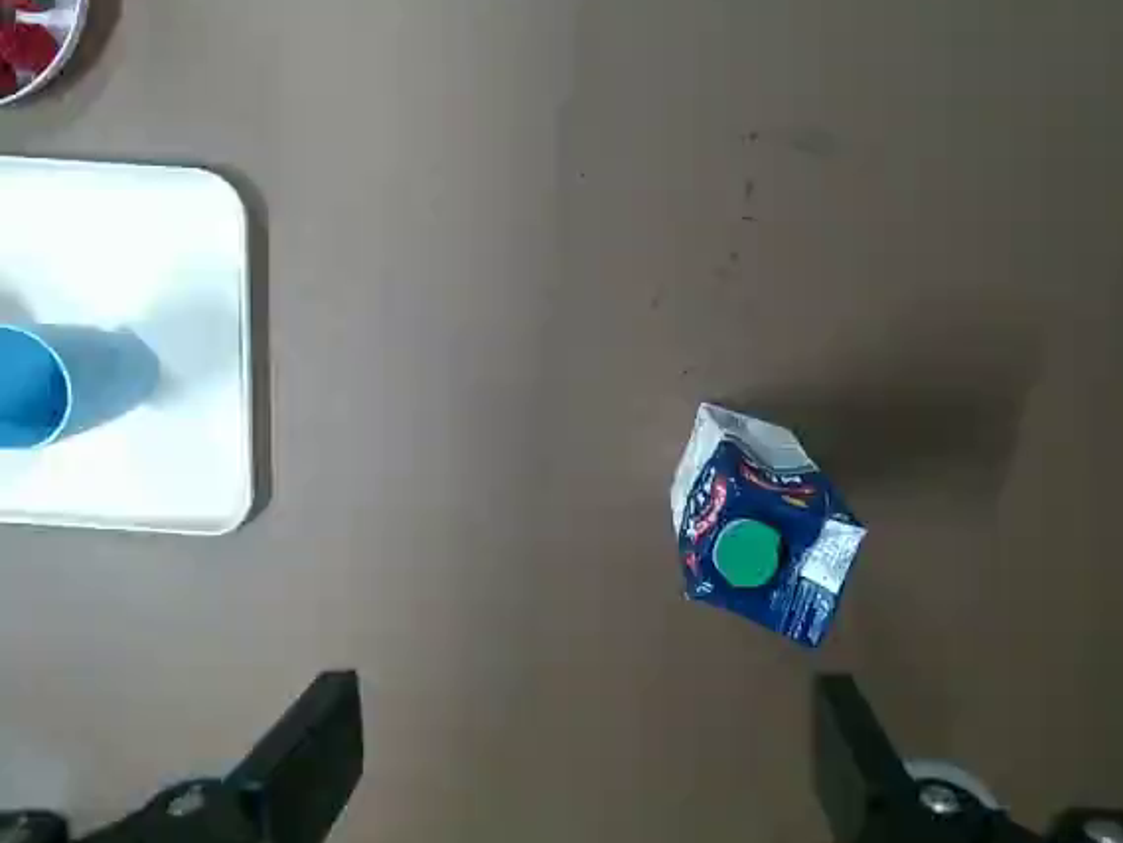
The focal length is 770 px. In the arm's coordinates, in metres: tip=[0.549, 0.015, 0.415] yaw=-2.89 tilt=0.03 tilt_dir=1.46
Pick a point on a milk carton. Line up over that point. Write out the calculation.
Milk carton: pixel (758, 549)
Spot straight below the gripper: (631, 405)
Gap right in the image ≈ 0.067 m
Gap up in the image ≈ -0.047 m
Image right, in the arm's axes = (cos(yaw), sin(yaw)) = (cos(-2.89), sin(-2.89)) = (-0.969, -0.249)
Image up, in the arm's axes = (-sin(yaw), cos(yaw)) = (0.249, -0.969)
Move = gap right × image right + gap up × image up = 0.067 × (-0.969, -0.249) + (-0.047) × (0.249, -0.969) = (-0.077, 0.029) m
Goal = tip + move = (0.549, 0.015) + (-0.077, 0.029) = (0.472, 0.044) m
Distance to move = √((-0.077)² + 0.029²) = 0.082 m
Lined up before moving (within 0.02 m)? 0.082 ≥ 0.02, so no
